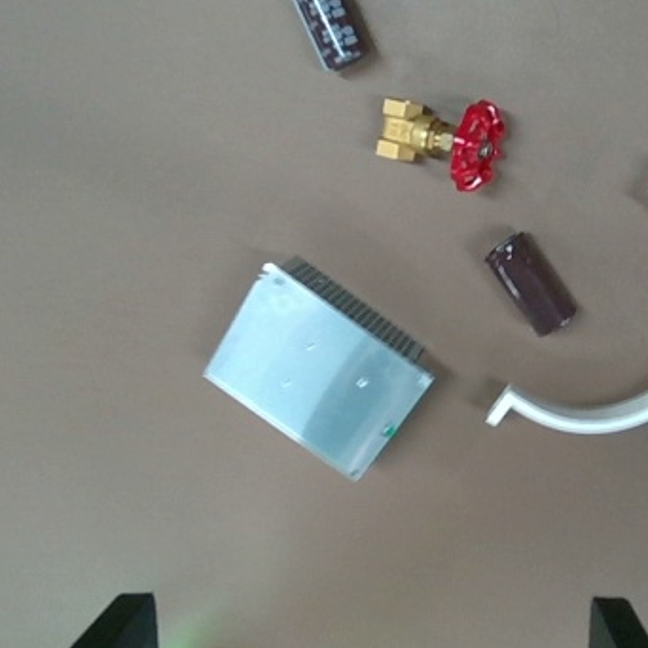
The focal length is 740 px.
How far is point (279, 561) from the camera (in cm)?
59.6
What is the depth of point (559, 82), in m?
0.43
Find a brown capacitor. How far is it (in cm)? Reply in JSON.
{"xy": [531, 285], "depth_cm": 45.4}
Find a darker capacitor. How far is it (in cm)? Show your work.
Pixel: (334, 25)
Opposite edges: (308, 33), (354, 11)
Size in pixels = √((354 - 308)² + (33 - 11)²) = 51 px
Physical size ≈ 3.0 cm
Depth = focal length · physical size / size in pixels = 740 · 3.0 / 51 = 43.5 cm
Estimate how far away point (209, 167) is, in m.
0.49
